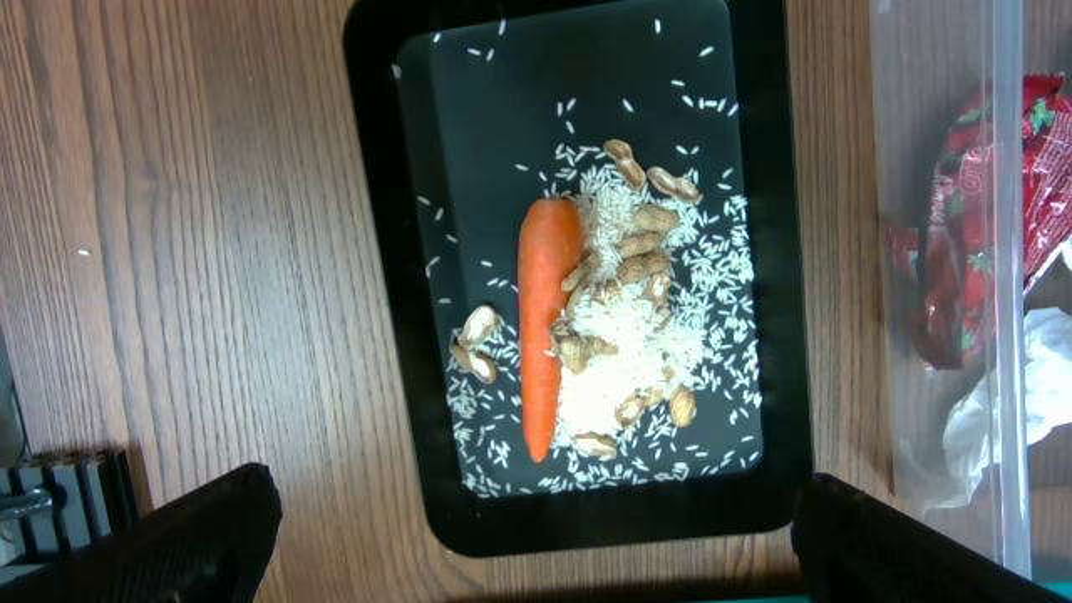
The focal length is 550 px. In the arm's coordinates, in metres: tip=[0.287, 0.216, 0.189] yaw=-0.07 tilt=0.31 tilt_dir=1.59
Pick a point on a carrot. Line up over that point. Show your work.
Carrot: pixel (543, 327)
Spot straight below the gripper: (546, 323)
Offset right in the image ≈ -0.002 m
Offset up in the image ≈ -0.002 m
Image right, in the arm's axes = (cos(yaw), sin(yaw)) = (cos(-0.07), sin(-0.07)) = (0.998, -0.070)
Image up, in the arm's axes = (-sin(yaw), cos(yaw)) = (0.070, 0.998)
Move = offset right * image right + offset up * image up = -0.002 * (0.998, -0.070) + (-0.002) * (0.070, 0.998) = (-0.002, -0.002) m
Target = tip + move = (0.287, 0.216) + (-0.002, -0.002) = (0.285, 0.214) m
Length of the move = sqrt((-0.002)^2 + (-0.002)^2) = 0.003 m
Lined up before the move (within 0.02 m)? 0.003 < 0.02, so yes
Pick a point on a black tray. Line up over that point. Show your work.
Black tray: pixel (402, 252)
Spot straight below the gripper: (546, 323)
Offset right in the image ≈ -0.074 m
Offset up in the image ≈ 0.033 m
Image right, in the arm's axes = (cos(yaw), sin(yaw)) = (cos(-0.07), sin(-0.07)) = (0.998, -0.070)
Image up, in the arm's axes = (-sin(yaw), cos(yaw)) = (0.070, 0.998)
Move = offset right * image right + offset up * image up = -0.074 * (0.998, -0.070) + 0.033 * (0.070, 0.998) = (-0.072, 0.038) m
Target = tip + move = (0.287, 0.216) + (-0.072, 0.038) = (0.215, 0.254) m
Length of the move = sqrt((-0.072)^2 + 0.038^2) = 0.081 m
Lined up before the move (within 0.02 m)? 0.081 >= 0.02, so no
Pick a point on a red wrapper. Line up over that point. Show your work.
Red wrapper: pixel (972, 228)
Spot straight below the gripper: (546, 323)
Offset right in the image ≈ 0.179 m
Offset up in the image ≈ 0.048 m
Image right, in the arm's axes = (cos(yaw), sin(yaw)) = (cos(-0.07), sin(-0.07)) = (0.998, -0.070)
Image up, in the arm's axes = (-sin(yaw), cos(yaw)) = (0.070, 0.998)
Move = offset right * image right + offset up * image up = 0.179 * (0.998, -0.070) + 0.048 * (0.070, 0.998) = (0.182, 0.035) m
Target = tip + move = (0.287, 0.216) + (0.182, 0.035) = (0.469, 0.251) m
Length of the move = sqrt(0.182^2 + 0.035^2) = 0.185 m
Lined up before the move (within 0.02 m)? 0.185 >= 0.02, so no
